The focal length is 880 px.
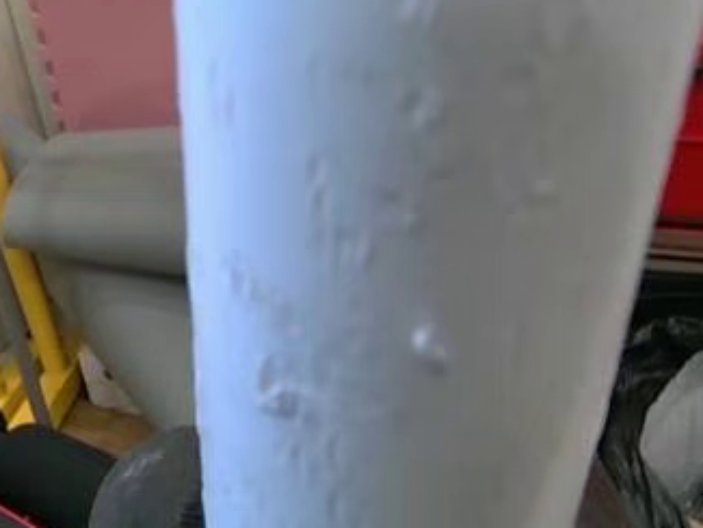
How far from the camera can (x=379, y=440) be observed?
5.7cm

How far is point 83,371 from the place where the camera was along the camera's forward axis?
125.4 cm

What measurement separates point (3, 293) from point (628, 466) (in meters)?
0.66

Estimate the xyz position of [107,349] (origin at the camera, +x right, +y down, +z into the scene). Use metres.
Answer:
(-0.314, 0.110, 1.105)

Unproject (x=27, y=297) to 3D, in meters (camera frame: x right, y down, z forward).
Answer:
(-0.438, 0.045, 1.148)

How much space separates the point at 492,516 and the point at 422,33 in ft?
0.11

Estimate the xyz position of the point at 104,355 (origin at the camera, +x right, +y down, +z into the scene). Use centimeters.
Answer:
(-31.8, 11.9, 111.0)

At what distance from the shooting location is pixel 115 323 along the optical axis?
3.552 ft

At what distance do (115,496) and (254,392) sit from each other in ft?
0.07

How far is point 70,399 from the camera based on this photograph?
49.24 inches

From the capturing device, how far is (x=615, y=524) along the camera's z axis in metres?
0.08

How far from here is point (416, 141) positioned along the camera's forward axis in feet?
0.16

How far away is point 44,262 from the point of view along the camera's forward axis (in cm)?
110.2

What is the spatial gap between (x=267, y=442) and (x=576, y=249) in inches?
0.93

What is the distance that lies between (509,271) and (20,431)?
22.65 inches

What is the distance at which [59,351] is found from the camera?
1.22 m

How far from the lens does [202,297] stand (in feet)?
0.20
